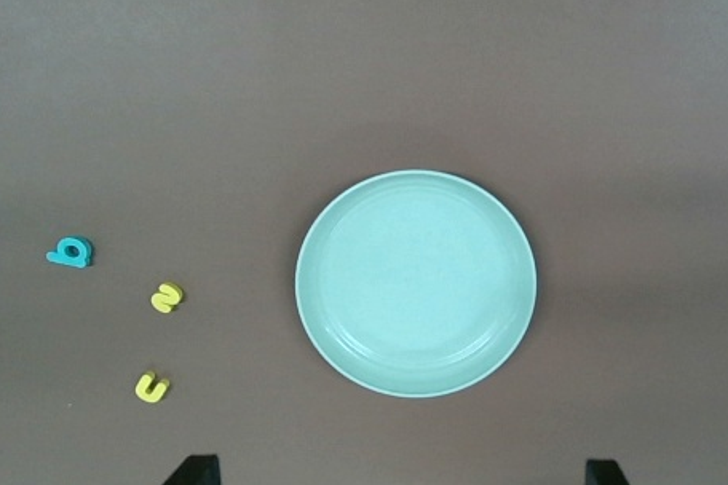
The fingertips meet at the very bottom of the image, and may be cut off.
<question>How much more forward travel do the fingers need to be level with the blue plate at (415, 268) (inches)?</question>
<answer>The blue plate at (415, 268) is 14.4 inches ahead.</answer>
